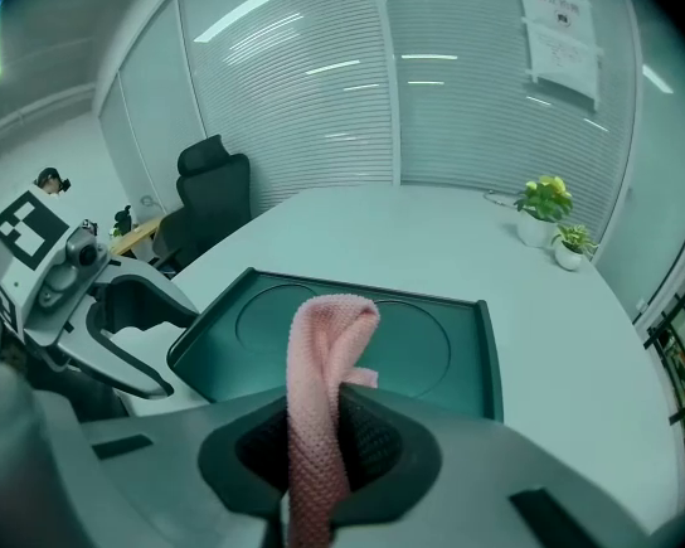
Relative to the camera, the dark green flat box at (404, 342) sits at a depth of 12.4 cm.
In the depth comparison of the spot at (277, 305) and the black office chair at (212, 190), the closer one is the spot at (277, 305).
The distance between the camera and the spot at (372, 348) comes out to 12.2 cm.
Looking at the spot at (302, 287) and the spot at (237, 129), what sits nearer the lens is the spot at (302, 287).
